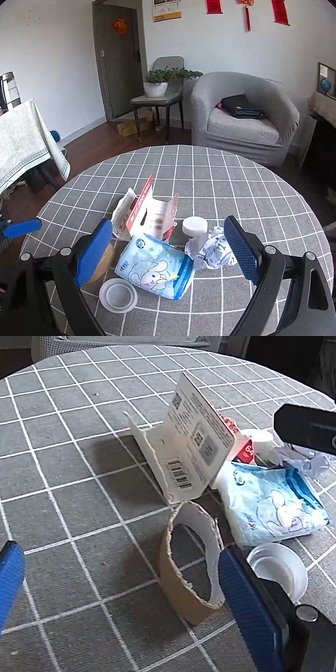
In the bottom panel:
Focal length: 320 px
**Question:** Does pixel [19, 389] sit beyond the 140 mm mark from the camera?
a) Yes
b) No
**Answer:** a

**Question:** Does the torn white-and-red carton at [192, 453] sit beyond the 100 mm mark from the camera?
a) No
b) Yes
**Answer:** b

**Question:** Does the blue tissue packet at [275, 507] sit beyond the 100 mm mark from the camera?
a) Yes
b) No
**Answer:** a

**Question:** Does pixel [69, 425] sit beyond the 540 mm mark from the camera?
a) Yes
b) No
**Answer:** b

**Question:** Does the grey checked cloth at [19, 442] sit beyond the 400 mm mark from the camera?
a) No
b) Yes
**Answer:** a

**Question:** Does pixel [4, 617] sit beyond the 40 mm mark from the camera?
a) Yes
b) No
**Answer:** a

